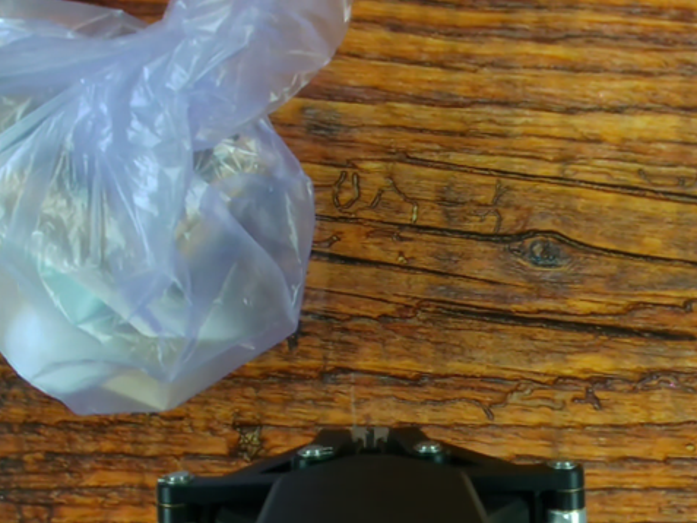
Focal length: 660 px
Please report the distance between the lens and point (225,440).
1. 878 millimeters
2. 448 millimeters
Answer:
2. 448 millimeters
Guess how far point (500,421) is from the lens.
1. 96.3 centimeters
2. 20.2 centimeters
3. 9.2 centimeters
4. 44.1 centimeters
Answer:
4. 44.1 centimeters
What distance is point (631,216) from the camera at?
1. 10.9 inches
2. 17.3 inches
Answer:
2. 17.3 inches
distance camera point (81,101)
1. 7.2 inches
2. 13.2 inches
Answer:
2. 13.2 inches
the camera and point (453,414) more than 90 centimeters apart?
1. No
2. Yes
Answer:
1. No
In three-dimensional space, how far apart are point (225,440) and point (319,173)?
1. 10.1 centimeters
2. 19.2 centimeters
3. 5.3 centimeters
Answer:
2. 19.2 centimeters
